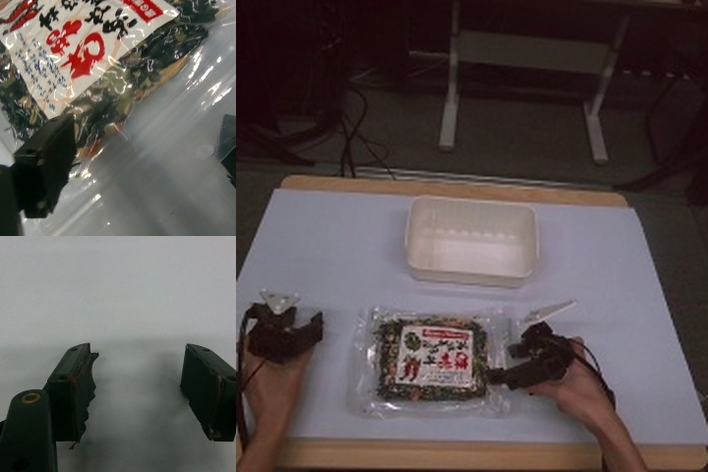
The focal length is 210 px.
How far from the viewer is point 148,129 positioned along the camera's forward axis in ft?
0.384

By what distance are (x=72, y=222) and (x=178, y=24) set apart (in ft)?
0.414

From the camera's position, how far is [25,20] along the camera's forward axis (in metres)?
0.164

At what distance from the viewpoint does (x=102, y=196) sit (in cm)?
11.5

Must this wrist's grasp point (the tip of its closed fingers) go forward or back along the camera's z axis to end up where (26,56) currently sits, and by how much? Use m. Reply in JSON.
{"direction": "forward", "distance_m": 0.039}

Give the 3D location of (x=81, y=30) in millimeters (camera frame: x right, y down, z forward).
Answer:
(-24, -56, 139)

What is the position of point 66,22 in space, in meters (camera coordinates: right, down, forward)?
(-0.035, -0.065, 0.145)

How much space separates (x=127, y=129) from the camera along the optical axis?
0.121m

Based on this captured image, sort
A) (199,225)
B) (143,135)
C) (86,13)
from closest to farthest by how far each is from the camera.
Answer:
1. (199,225)
2. (143,135)
3. (86,13)

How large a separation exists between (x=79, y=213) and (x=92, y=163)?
2.8 centimetres

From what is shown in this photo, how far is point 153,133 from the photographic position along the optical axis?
116 millimetres

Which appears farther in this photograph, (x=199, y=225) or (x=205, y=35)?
(x=205, y=35)

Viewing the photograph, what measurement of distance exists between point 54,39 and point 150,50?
0.221 ft

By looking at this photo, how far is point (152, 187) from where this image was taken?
108 millimetres

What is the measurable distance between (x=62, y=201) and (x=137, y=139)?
56mm

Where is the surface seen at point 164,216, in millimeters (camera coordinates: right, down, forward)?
(23, 48, 102)

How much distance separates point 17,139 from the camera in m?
0.141

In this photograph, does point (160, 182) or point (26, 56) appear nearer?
point (160, 182)

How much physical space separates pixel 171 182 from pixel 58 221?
0.067m

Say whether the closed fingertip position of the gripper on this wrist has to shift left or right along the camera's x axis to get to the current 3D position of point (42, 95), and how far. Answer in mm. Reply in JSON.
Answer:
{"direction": "left", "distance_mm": 60}

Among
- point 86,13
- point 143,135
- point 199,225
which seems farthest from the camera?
point 86,13

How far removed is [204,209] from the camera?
9.7 centimetres

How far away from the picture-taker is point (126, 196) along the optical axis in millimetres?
111

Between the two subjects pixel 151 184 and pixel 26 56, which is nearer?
pixel 151 184

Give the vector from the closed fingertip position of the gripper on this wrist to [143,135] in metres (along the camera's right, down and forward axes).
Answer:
(0.002, 0.003, 0.005)

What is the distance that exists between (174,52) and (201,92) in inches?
1.05

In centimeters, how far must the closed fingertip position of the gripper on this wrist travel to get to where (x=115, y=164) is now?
2.5
